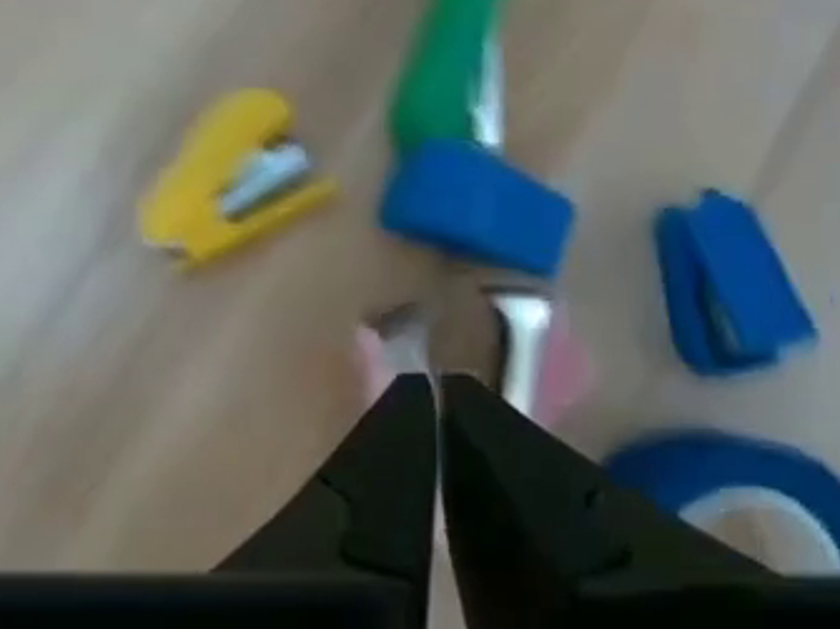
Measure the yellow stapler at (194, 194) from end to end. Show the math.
Physical size ≈ 3.5 cm
Edges: (141, 224), (290, 141)
Size in the image = √((290 − 141)² + (224 − 141)²) = 171 px
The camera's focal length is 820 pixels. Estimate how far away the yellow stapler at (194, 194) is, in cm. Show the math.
Depth = focal length × physical size / size in the image = 820 × 3.5 / 171 = 16.8 cm
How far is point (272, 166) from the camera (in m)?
0.17
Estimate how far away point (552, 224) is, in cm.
17.0
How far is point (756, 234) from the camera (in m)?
0.17
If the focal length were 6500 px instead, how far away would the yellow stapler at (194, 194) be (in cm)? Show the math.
Depth = focal length × physical size / size in the image = 6500 × 3.5 / 171 = 133.0 cm
